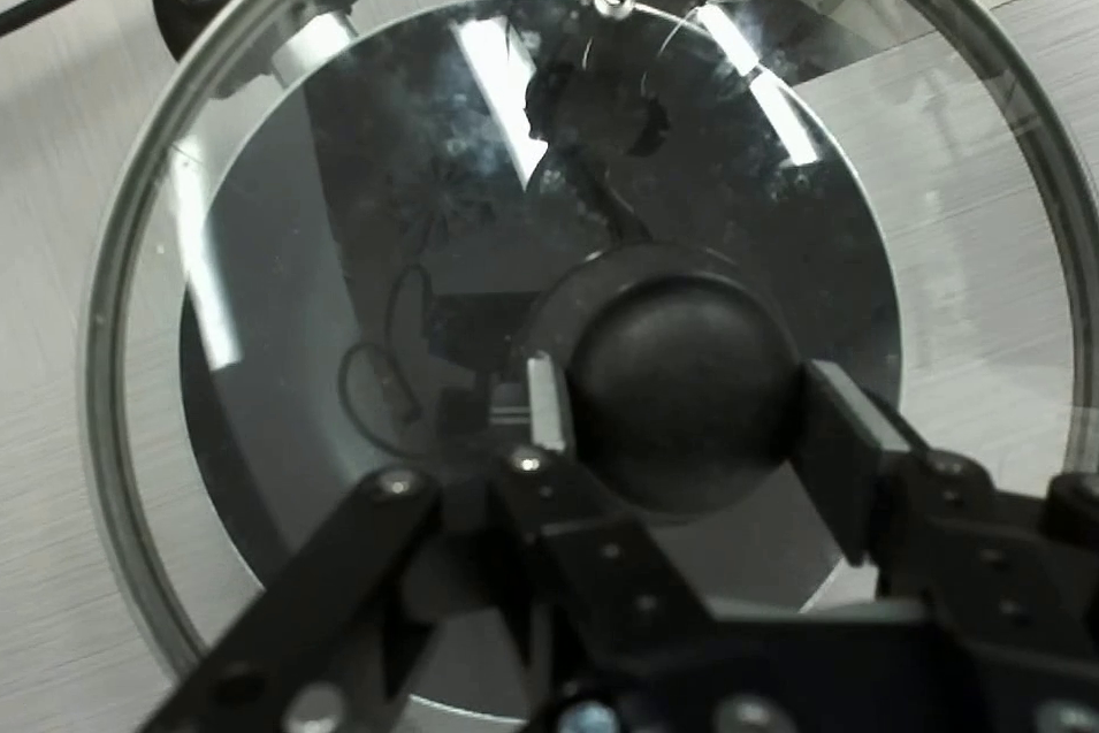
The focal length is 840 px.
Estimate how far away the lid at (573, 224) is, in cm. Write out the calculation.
Actual size ≈ 25.1 cm
Edges: (88, 328), (1058, 121)
Size in pixels = sqrt((1058 - 88)^2 + (328 - 121)^2) = 992 px
Distance = focal length * actual size / size in pixels = 840 * 25.1 / 992 = 21.3 cm
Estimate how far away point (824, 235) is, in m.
0.221
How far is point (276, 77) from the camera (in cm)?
20.9
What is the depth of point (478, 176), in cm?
21.3
